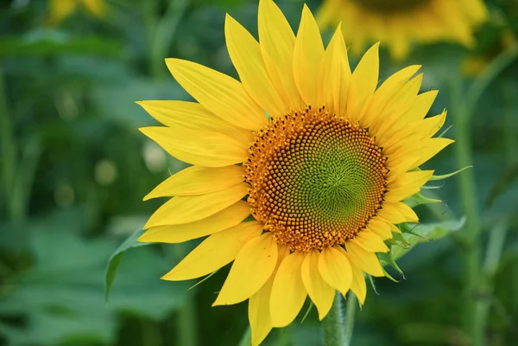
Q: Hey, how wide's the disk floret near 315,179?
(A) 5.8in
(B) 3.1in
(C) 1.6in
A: (B)
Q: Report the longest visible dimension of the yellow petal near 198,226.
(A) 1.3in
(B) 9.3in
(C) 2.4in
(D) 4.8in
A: (C)
